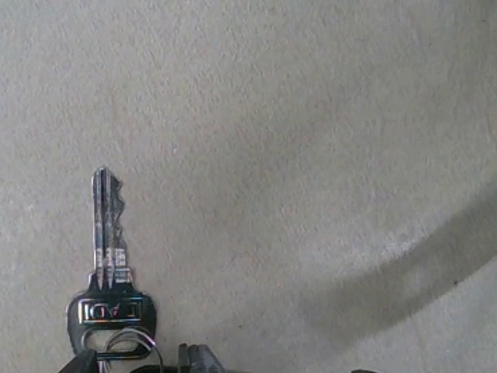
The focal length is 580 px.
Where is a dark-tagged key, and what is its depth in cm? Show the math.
Location: (111, 307)
Edge pixels: (111, 174), (111, 360)
Size in the image = 360 − 174 = 186 px
Physical size ≈ 5.1 cm
Depth = focal length × physical size / size in the image = 580 × 5.1 / 186 = 15.9 cm
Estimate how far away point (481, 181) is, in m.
0.158
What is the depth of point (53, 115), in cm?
15.2
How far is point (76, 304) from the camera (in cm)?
16.1
